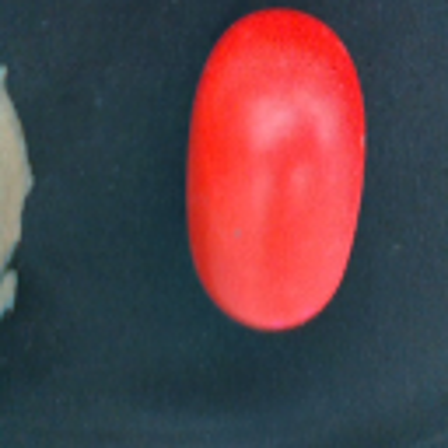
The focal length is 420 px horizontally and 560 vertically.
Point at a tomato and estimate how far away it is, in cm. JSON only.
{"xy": [274, 166], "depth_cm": 10.3}
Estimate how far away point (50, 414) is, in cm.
18.2
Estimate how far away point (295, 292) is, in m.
0.11
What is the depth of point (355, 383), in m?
0.18
